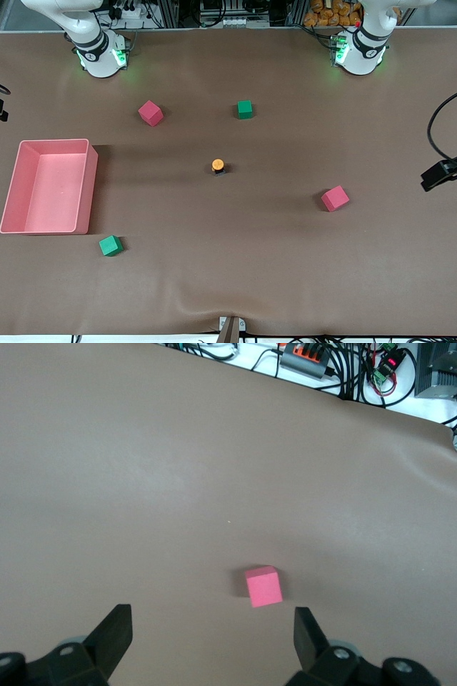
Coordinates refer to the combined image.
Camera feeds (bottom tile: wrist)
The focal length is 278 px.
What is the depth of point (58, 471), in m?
0.581
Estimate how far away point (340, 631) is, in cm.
59.9
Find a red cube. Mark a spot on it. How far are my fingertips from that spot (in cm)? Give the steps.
Where the fingertips would meet: pixel (213, 622), depth ≈ 16.4 cm
Red cube: pixel (263, 586), depth ≈ 53.3 cm
Forward = object depth − fingertip depth = 53.3 − 16.4 = 36.9 cm
Right of the fingertips ≈ 7.4 cm
Down from the fingertips ≈ 7.0 cm
Total distance = √(forward² + right² + down²) = √(36.9² + 7.4² + 7.0²) = 38.3 cm
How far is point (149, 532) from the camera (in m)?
0.588
